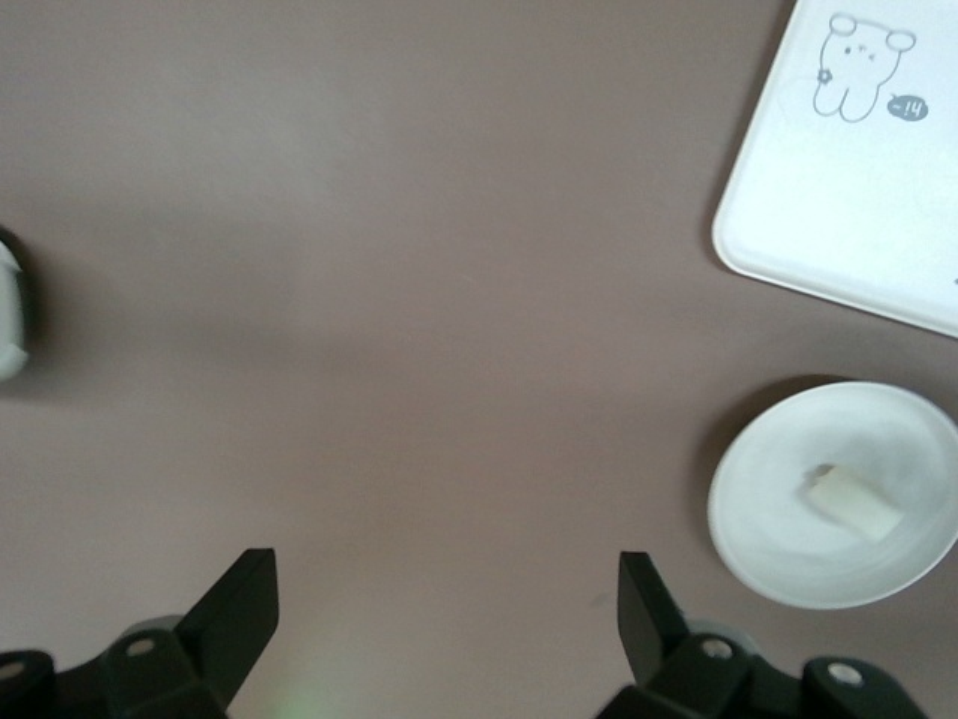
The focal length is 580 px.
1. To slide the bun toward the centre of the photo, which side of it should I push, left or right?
right
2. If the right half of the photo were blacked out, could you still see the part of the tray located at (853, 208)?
no
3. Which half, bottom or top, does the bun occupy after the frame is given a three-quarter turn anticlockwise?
bottom
